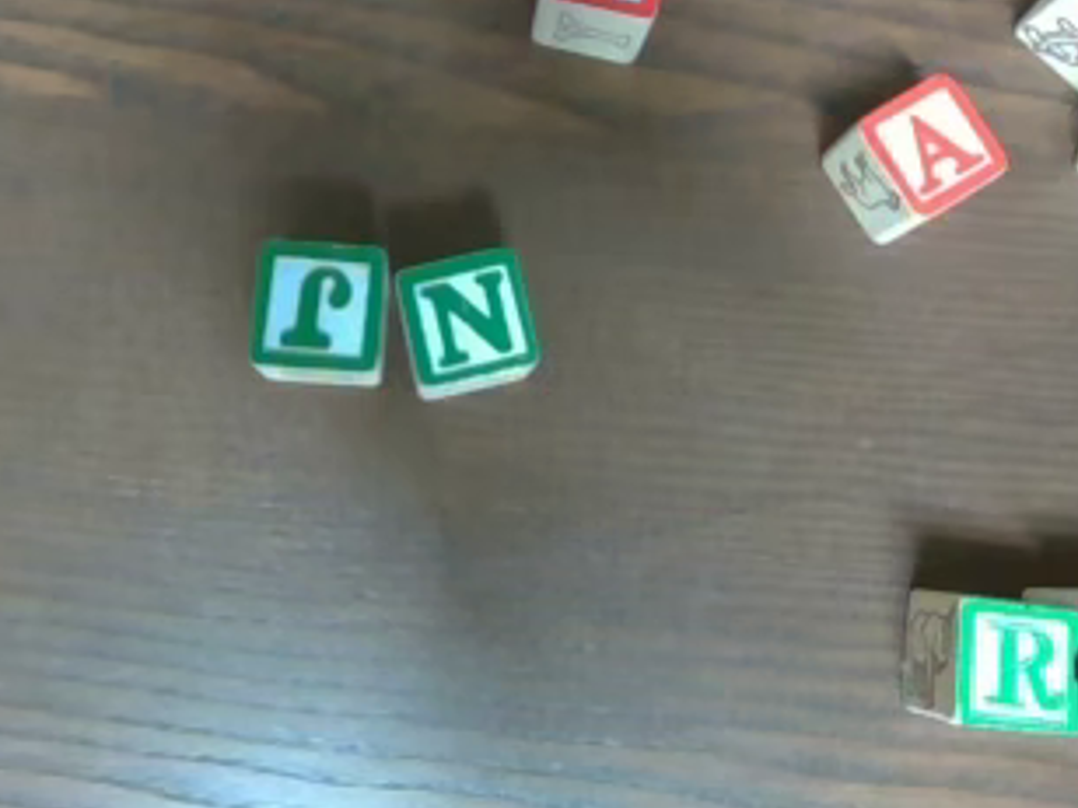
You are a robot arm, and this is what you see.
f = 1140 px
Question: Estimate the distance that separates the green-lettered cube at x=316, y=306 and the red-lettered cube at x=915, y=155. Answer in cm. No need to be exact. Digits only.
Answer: 15

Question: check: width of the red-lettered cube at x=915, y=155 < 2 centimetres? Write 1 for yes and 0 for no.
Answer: 0

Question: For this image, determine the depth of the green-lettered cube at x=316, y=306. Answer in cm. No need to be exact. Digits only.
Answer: 27

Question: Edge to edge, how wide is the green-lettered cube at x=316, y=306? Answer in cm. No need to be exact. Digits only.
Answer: 3

